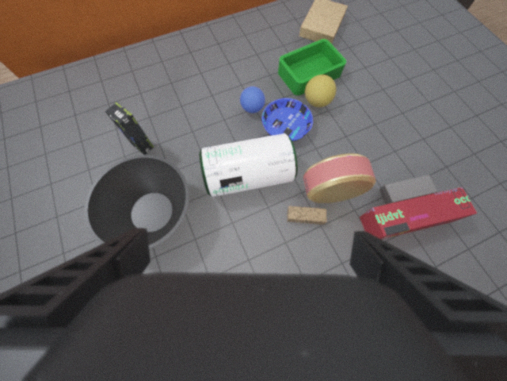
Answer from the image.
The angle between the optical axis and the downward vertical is 22°.
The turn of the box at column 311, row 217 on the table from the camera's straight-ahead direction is 86°.
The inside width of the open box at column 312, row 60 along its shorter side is 5.6 centimetres.
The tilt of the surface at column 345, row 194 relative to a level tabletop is 90°.
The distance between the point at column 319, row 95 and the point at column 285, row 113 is 5.9 centimetres.
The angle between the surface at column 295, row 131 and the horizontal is 0°.
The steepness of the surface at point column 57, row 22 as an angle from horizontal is 90°.
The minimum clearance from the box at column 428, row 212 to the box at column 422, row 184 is 0.5 centimetres.
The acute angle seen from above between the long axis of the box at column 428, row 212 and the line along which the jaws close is 14°.
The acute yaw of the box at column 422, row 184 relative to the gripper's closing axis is 14°.
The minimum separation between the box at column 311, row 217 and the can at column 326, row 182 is 0.8 centimetres.
